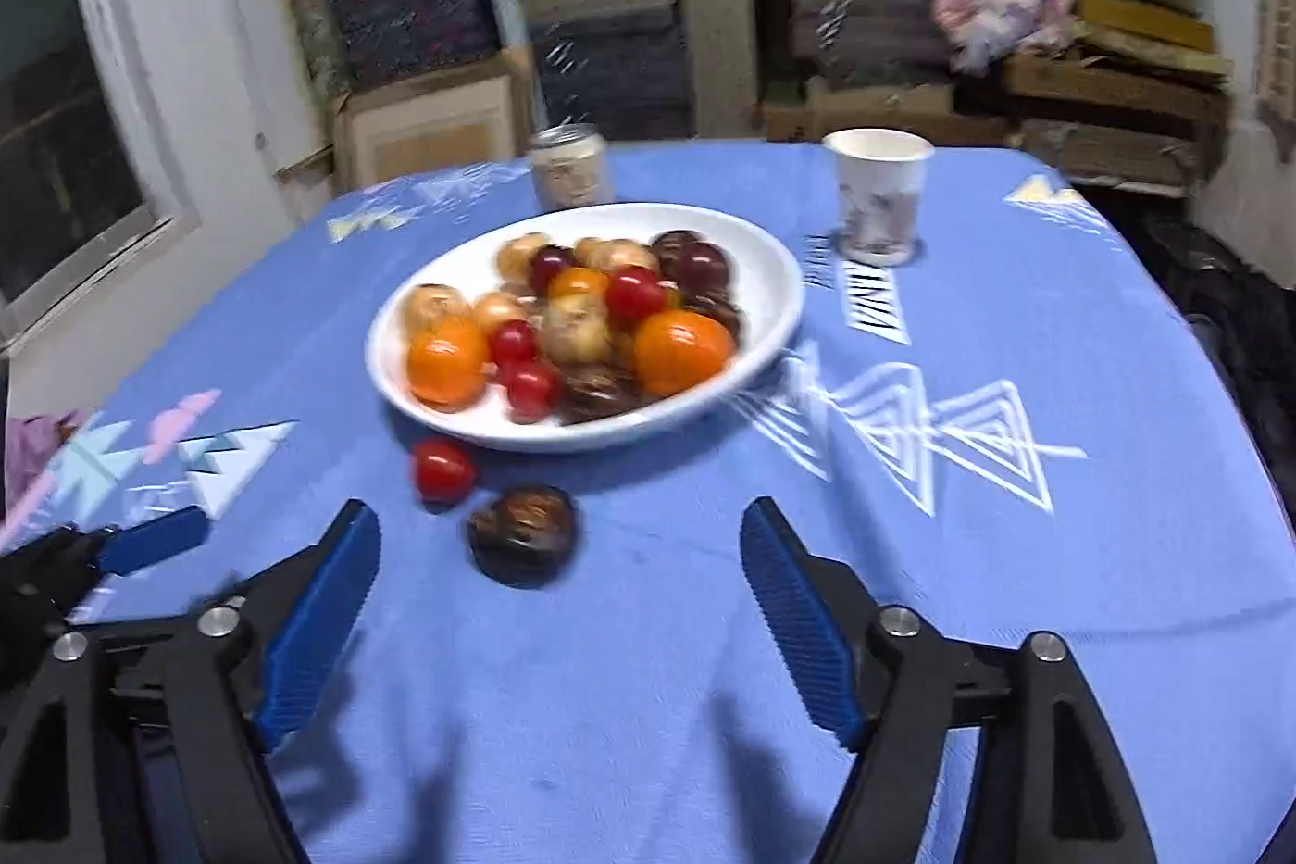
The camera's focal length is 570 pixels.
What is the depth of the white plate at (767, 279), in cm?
31.5
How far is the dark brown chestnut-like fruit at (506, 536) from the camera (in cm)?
23.0
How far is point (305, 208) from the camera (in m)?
1.55
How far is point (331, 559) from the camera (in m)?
0.09
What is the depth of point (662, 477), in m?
0.25
